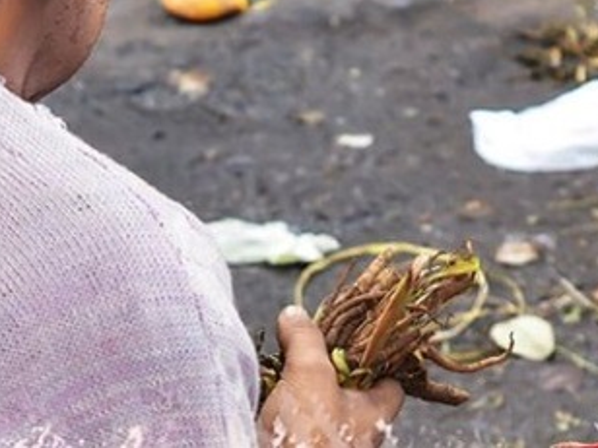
Input: I'm curious how wide the bundle of roots is. Measure in m. Roughly is fine. Tell me briefly.
Output: Measured across, the bundle of roots comes to 0.1 meters.
Input: Between the bundle of roots and the crumpled plastic wrap at (575,132), which is at greater depth? Use a full sentence.
Output: Of the bundle of roots and the crumpled plastic wrap at (575,132), the one sitting further away is the crumpled plastic wrap.
